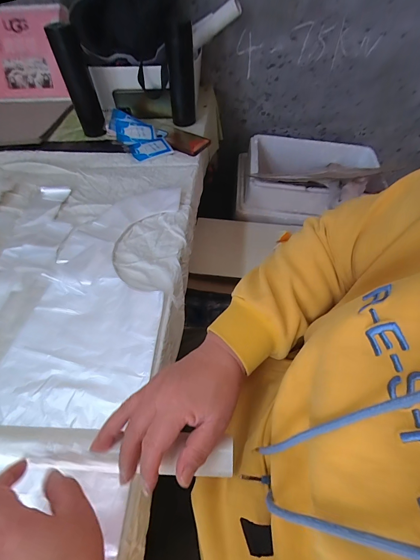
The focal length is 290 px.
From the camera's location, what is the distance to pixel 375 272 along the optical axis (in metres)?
0.252

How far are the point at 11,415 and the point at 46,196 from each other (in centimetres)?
41.9

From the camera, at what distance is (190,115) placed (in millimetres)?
743

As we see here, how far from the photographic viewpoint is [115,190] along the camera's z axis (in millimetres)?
594

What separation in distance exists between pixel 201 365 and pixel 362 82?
969 mm

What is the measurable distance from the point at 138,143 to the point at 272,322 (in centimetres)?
56.8

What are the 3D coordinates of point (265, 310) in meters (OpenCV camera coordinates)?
(0.059, 0.033, 0.303)

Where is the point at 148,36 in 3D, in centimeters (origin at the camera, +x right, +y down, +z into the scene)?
(-14.1, -55.8, 65.3)

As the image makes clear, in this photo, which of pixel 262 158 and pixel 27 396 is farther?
pixel 262 158

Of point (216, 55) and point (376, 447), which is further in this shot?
point (216, 55)

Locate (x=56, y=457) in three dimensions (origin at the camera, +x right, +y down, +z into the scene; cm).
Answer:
(-15.7, 18.2, 29.2)

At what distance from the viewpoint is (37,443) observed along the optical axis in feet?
0.982

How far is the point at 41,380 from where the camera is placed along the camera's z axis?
1.209 ft

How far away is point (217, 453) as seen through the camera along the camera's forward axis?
29.7 cm

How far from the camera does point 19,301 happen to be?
43.9cm

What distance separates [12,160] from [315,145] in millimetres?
872

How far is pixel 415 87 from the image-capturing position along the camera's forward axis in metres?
0.839

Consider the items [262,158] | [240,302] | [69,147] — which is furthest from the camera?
[262,158]

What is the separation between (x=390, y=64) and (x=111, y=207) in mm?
843

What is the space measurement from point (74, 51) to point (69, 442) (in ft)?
2.433

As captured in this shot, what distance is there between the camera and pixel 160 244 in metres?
0.505

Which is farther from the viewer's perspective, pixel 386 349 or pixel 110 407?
pixel 110 407

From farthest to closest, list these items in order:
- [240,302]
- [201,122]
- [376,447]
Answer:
[201,122], [240,302], [376,447]
